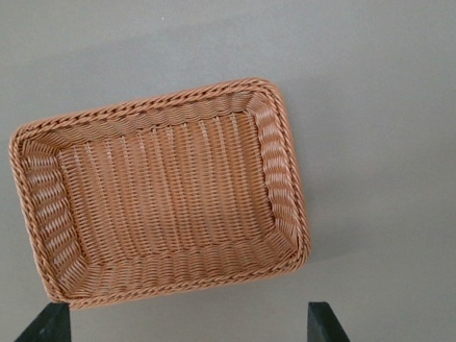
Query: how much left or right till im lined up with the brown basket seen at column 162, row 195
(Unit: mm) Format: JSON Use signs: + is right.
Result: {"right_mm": -62}
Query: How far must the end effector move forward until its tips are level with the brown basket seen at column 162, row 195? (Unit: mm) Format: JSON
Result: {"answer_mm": 384}
